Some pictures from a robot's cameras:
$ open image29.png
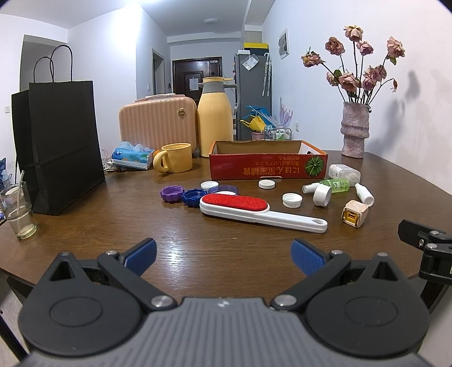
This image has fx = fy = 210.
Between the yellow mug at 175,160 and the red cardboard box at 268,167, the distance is 11.2 inches.
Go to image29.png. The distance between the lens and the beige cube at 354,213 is 12.9 inches.
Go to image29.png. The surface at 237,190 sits 18.8 inches from the camera.
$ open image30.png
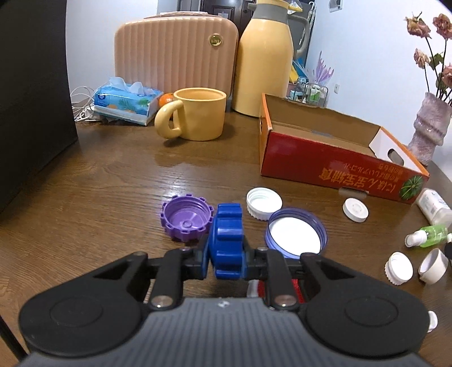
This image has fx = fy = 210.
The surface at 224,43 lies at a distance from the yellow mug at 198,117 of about 8.6 inches.
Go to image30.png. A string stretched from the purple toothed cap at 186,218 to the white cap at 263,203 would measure 3.5 inches.
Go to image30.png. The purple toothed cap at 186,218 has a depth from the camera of 8.5 inches.
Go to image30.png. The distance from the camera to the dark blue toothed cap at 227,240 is 4.6 inches.
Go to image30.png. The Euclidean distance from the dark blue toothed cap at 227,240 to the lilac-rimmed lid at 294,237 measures 5.0 inches.
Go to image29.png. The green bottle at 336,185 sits 18.0 inches from the camera.
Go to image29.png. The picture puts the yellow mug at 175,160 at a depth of 25.1 inches.
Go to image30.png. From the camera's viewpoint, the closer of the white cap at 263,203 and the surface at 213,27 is the white cap at 263,203.
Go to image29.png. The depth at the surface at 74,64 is 90.8 inches.
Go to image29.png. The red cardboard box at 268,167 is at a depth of 21.9 inches.
